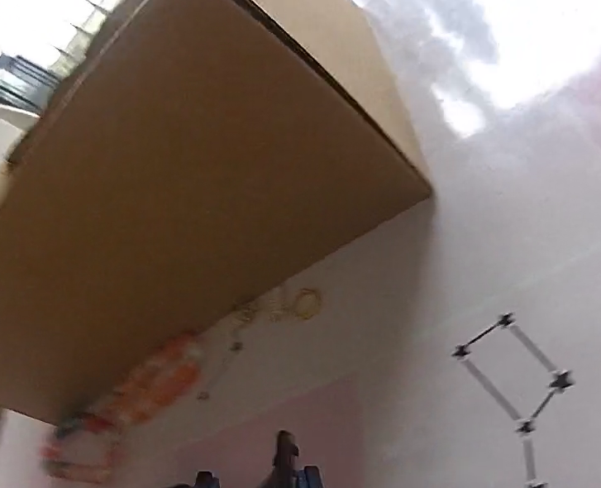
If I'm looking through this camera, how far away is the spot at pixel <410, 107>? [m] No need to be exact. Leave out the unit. 0.19
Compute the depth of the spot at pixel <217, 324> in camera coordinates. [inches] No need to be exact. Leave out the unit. 9
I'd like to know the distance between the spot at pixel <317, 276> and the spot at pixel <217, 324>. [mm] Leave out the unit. 61
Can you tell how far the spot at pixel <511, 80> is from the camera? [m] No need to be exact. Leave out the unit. 0.16
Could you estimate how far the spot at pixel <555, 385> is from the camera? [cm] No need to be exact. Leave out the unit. 10
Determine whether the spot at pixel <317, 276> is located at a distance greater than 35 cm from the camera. no
